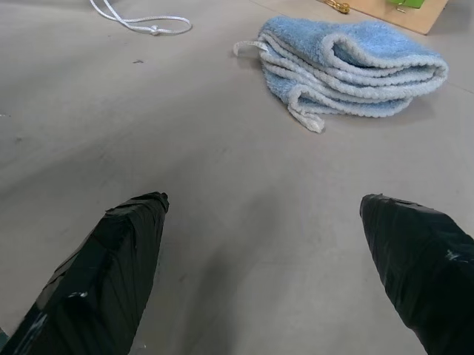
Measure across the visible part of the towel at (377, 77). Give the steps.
Real size ≈ 14.6 cm
Edges: (264, 72), (443, 81)
Size in pixels = sqrt((443 - 264)^2 + (81 - 72)^2) = 179 px
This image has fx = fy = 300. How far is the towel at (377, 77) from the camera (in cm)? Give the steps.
Distance from the camera = focal length * real size / size in pixels = 300 * 14.6 / 179 = 24.5 cm
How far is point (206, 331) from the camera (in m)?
0.12
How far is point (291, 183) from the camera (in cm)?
18.0
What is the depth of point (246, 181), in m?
0.18
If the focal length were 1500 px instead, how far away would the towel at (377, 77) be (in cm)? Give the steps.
Distance from the camera = focal length * real size / size in pixels = 1500 * 14.6 / 179 = 122.3 cm
